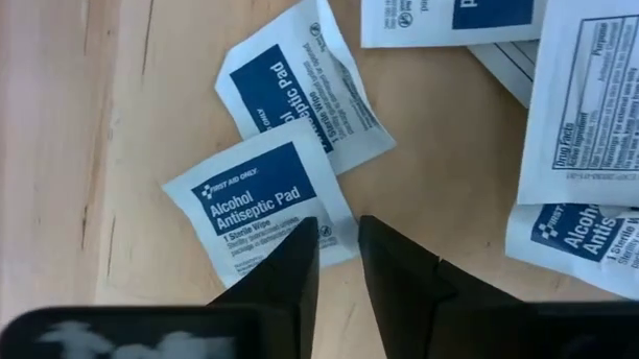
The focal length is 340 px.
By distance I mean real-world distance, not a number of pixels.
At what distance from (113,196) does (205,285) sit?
44 mm

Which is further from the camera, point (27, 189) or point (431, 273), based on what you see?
point (27, 189)

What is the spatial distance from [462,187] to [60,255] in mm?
140

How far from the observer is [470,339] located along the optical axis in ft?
0.173

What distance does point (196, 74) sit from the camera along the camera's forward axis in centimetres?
10.1

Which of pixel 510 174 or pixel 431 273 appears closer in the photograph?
pixel 431 273

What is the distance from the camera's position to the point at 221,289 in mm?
112

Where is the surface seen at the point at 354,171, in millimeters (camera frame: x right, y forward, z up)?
(10, 96, 2)

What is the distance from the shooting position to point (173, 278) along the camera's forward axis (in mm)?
113

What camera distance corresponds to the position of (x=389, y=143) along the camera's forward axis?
94 mm

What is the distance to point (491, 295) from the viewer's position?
0.063 meters

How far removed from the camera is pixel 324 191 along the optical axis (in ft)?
0.321

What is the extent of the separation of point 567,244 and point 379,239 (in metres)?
0.046

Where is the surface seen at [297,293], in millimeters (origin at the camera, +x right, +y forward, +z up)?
(-4, 63, -21)

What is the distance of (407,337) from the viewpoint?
78 millimetres

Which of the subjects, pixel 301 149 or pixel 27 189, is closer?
pixel 301 149

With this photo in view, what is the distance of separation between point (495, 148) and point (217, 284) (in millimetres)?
94

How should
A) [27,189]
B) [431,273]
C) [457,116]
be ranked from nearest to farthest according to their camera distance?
[431,273]
[457,116]
[27,189]

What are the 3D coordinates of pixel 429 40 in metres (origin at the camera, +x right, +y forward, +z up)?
(0.027, 0.083, 0.034)

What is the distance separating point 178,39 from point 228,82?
2.1 cm

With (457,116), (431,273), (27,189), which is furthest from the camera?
(27,189)

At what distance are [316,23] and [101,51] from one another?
0.070 meters

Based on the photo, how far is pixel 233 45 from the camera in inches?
3.84
